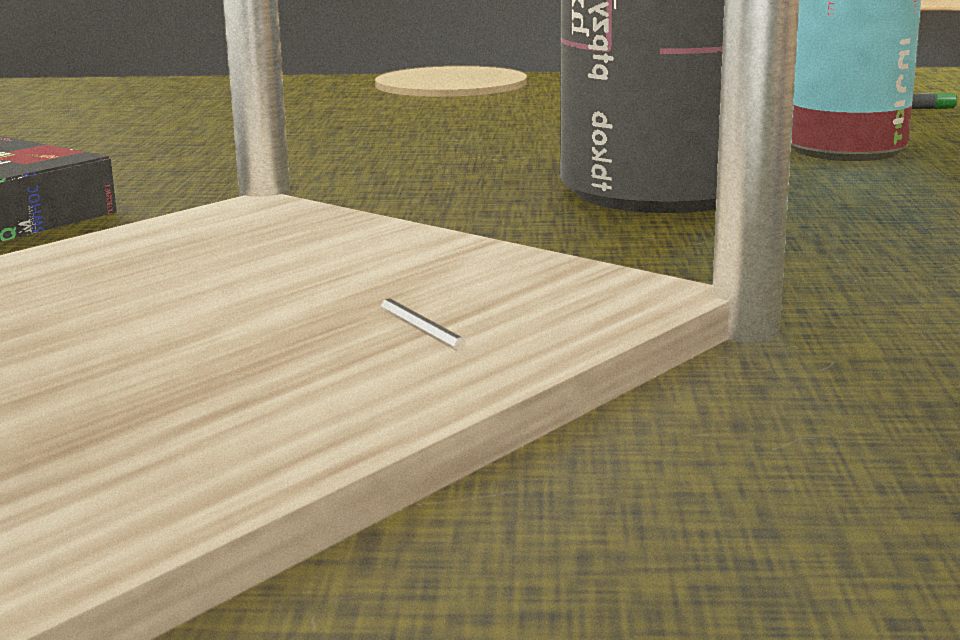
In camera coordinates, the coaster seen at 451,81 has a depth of 78.6cm.
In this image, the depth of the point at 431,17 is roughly 314.5cm.
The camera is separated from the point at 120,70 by 348.5cm.
